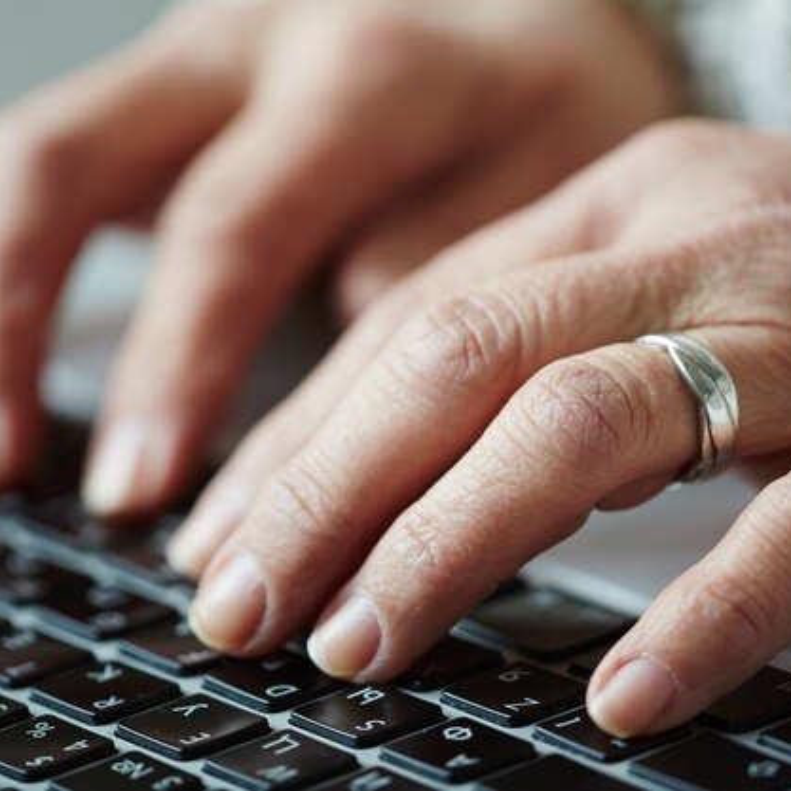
[request] Which lies at a shorter distance from the camera: the point at (82, 378) or the silver ring?
[reply] The silver ring.
[request] At what distance from the camera does the black key located at (545, 623) appear?
[reply] 12.9 inches.
[request] What distance is there between the black key located at (545, 623) and the silver ring located at (708, 401)?
[reply] 1.4 inches.
